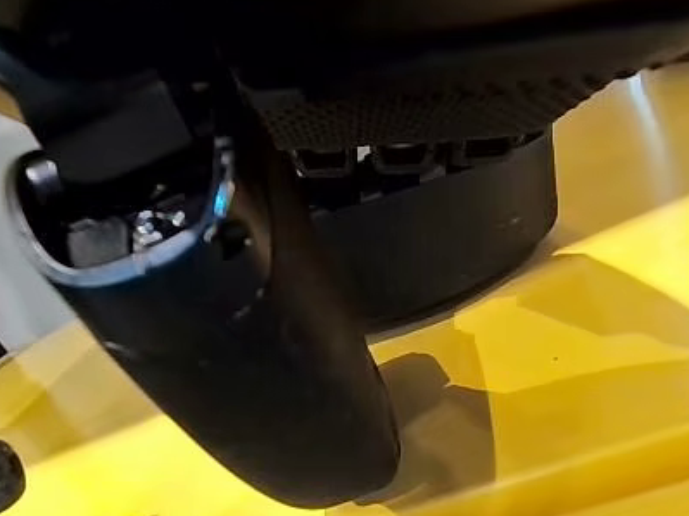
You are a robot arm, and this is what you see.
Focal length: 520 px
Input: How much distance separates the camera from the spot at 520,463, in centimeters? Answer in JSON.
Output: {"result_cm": 8.7}
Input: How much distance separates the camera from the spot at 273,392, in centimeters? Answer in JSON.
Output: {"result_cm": 6.7}
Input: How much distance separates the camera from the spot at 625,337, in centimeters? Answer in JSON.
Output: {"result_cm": 10.8}
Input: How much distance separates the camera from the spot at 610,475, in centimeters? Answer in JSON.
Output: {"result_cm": 8.3}
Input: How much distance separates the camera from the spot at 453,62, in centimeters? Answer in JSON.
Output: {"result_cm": 5.5}
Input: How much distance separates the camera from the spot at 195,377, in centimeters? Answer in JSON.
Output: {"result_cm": 6.3}
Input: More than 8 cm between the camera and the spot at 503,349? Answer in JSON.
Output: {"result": true}
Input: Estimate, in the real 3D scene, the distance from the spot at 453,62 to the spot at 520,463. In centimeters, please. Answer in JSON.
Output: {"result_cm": 6.7}
